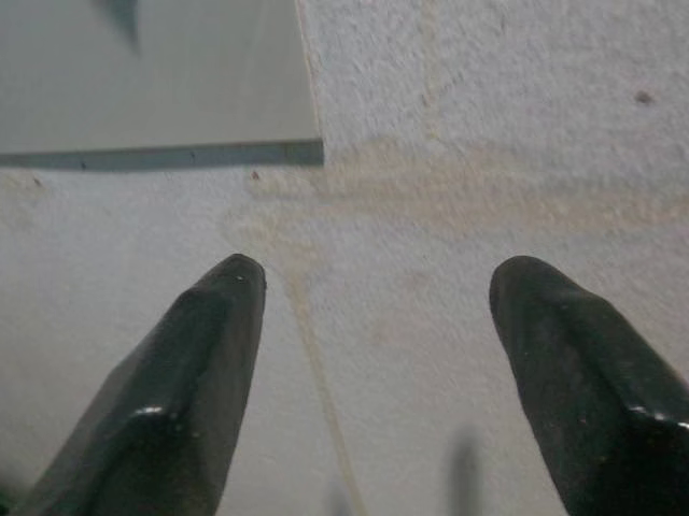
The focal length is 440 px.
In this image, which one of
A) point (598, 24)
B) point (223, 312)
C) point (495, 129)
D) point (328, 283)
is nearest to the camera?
point (223, 312)

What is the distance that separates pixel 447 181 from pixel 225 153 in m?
0.098

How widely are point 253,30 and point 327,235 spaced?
0.084 m

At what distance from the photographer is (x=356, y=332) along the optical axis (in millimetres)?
215

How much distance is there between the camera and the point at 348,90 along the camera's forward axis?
15.2cm

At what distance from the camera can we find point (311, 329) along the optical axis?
0.750ft

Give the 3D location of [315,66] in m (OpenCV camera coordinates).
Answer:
(-0.010, -0.065, 0.152)

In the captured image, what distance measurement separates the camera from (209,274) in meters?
0.086

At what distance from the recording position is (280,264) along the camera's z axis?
8.40 inches

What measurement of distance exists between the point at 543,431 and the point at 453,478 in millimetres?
193

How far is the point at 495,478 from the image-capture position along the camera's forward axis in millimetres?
227

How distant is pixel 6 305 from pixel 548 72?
49.1cm

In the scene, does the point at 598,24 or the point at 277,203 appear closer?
the point at 598,24

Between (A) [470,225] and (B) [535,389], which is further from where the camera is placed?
(A) [470,225]

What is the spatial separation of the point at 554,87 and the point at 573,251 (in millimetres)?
55

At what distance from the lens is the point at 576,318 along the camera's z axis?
70 millimetres

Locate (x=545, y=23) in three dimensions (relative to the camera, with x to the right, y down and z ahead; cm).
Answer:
(5.5, -6.3, 11.8)

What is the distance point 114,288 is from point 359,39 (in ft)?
0.819

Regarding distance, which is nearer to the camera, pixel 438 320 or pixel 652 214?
pixel 652 214

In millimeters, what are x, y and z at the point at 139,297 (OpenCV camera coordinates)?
(-139, 30, 294)

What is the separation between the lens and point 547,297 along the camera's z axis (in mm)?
78

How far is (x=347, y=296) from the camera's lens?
20.5 cm

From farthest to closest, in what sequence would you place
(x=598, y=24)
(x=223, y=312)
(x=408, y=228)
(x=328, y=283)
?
(x=328, y=283), (x=408, y=228), (x=598, y=24), (x=223, y=312)
